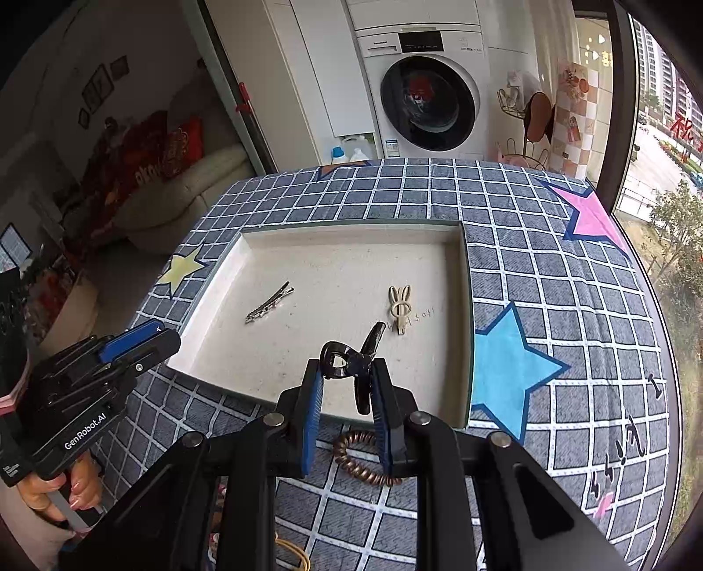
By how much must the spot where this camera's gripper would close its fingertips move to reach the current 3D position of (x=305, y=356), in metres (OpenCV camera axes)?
(-0.037, 0.016, 0.116)

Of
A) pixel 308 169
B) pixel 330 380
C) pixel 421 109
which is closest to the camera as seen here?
pixel 330 380

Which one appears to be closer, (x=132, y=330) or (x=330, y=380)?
(x=132, y=330)

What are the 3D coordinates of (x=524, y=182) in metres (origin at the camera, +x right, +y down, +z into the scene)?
(0.292, -0.190, 0.335)

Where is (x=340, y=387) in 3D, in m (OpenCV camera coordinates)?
(-0.003, 0.074, 0.221)

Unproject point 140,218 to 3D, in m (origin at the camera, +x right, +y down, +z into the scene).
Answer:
(-1.174, -0.467, 1.181)

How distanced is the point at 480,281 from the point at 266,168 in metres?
1.313

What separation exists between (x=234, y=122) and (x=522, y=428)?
149.8 centimetres

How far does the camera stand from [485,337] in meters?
0.216

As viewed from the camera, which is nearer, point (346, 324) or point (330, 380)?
point (330, 380)

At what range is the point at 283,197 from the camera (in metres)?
0.455

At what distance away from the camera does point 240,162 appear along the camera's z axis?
1198 millimetres

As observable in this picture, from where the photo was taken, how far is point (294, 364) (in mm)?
243

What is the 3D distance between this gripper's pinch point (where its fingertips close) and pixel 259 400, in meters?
0.106

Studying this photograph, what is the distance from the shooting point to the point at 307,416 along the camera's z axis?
76 mm

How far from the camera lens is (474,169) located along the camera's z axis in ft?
1.240

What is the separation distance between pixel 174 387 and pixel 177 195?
1056 mm

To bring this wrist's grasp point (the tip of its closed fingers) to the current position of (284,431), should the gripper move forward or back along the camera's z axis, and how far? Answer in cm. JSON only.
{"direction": "back", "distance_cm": 5.7}

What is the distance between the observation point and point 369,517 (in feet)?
0.495

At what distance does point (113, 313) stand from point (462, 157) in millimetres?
2421

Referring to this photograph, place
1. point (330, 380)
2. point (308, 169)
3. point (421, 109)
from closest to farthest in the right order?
point (330, 380) < point (308, 169) < point (421, 109)

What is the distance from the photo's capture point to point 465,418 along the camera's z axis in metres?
0.152

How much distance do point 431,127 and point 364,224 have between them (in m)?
1.111

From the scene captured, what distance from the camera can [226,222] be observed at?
458 millimetres

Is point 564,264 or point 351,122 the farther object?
point 351,122

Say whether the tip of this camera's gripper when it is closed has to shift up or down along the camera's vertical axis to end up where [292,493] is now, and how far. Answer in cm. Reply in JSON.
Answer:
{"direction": "down", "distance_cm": 11.8}

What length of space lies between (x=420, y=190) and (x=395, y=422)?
1.217ft
